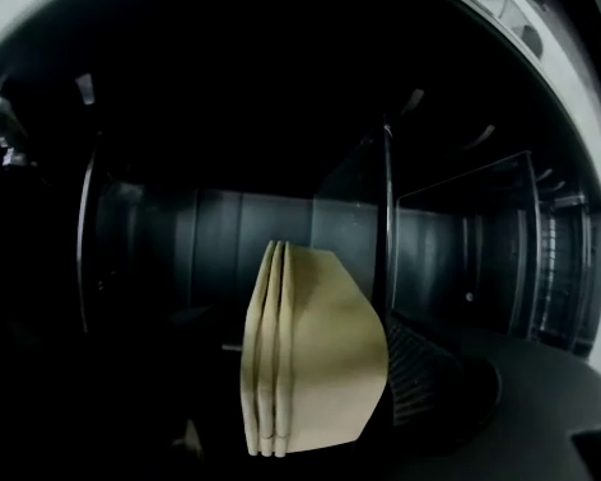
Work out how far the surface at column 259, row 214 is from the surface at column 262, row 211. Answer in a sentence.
They're about 7 mm apart.

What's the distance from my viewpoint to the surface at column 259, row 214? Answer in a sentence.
Its depth is about 300 mm.

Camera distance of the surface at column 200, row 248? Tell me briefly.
Roughly 293 mm.

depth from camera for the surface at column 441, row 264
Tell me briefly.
Approximately 346 mm.

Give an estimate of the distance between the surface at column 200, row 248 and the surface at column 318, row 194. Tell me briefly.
Around 211 mm.

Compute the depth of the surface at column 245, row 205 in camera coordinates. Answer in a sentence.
I'd estimate 296 mm.

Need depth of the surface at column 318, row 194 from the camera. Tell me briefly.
Depth: 288 mm.

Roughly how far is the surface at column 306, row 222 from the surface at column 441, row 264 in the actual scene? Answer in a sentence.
I'd say 294 mm.

